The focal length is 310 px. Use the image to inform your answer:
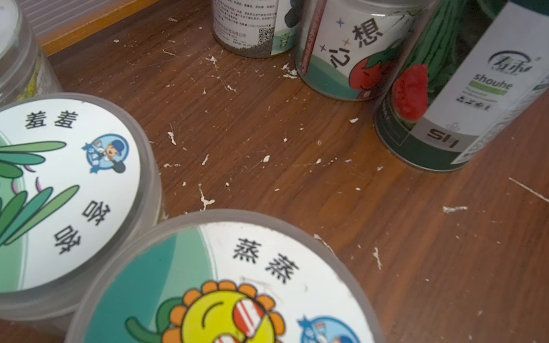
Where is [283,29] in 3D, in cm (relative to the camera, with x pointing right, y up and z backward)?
(0.5, 10.8, -26.5)

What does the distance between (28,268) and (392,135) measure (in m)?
0.23

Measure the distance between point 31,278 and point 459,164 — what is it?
10.02 inches

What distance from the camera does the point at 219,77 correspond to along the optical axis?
0.26 m

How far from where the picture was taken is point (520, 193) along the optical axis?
24.8 cm

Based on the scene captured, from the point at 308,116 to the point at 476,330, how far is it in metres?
0.16

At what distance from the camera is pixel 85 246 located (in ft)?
0.28

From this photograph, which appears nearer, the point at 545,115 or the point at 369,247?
the point at 369,247

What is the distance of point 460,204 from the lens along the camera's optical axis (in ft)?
0.77

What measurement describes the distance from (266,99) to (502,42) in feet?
0.46

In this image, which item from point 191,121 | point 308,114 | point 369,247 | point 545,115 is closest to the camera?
point 369,247

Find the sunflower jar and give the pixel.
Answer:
(224,341)

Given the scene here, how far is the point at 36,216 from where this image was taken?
86 mm

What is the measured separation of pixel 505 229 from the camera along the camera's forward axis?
23.0 centimetres

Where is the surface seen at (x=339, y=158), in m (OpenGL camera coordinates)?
(0.044, 0.008, -0.236)

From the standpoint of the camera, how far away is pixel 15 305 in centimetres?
7.6

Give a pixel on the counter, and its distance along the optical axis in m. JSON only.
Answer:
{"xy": [305, 173], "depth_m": 0.223}

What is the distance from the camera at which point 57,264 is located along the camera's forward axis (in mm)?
80

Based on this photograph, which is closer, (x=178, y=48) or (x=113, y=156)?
(x=113, y=156)
